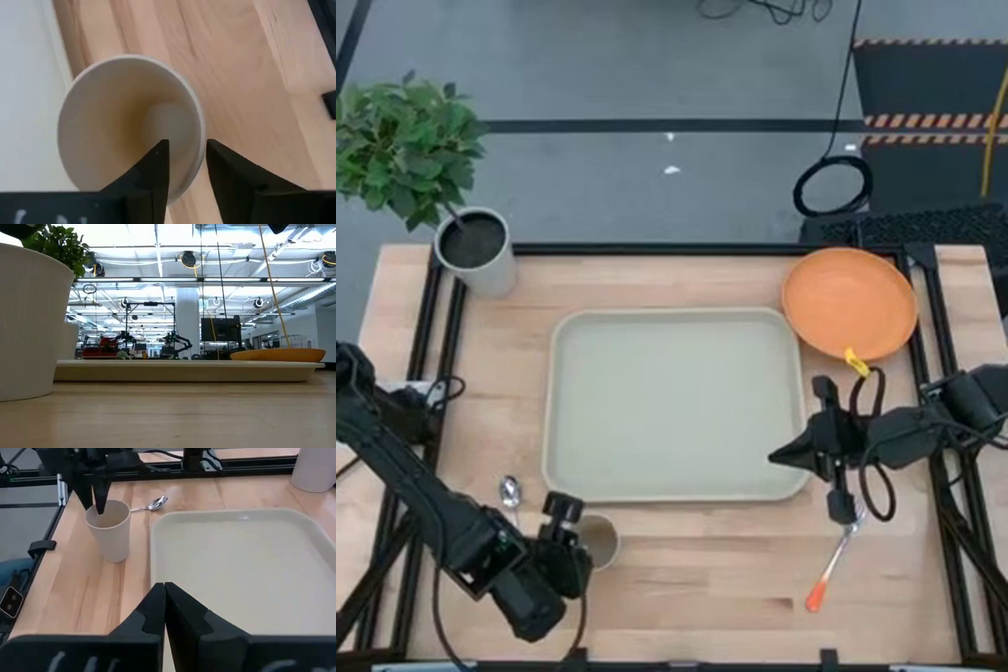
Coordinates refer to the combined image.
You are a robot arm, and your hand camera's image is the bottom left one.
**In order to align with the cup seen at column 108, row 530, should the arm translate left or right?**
left

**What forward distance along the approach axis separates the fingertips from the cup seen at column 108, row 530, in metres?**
0.25

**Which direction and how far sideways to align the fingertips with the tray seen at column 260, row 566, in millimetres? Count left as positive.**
-210

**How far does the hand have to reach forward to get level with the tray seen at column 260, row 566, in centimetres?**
27

